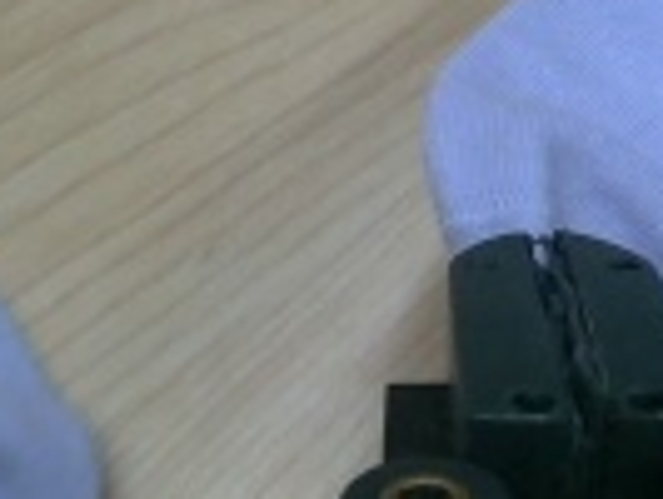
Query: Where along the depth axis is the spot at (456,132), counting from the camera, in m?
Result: 0.113
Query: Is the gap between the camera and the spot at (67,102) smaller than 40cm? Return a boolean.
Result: true
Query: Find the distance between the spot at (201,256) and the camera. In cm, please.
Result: 17.1
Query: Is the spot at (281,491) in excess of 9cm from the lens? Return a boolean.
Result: true
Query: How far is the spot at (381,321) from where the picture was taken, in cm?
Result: 16.7
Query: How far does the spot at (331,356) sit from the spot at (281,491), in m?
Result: 0.022
